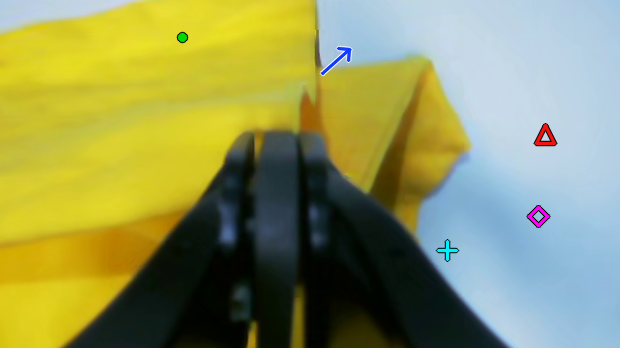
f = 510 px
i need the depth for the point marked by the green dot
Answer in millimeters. 256 mm
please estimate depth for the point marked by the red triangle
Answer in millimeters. 239 mm
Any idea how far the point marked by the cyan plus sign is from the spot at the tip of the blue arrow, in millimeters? 106 mm
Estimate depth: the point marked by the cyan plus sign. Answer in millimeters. 235 mm
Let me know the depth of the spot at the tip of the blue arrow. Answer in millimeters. 251 mm
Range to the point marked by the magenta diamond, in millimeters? 234 mm
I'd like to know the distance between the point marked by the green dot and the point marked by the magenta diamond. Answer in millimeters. 188 mm
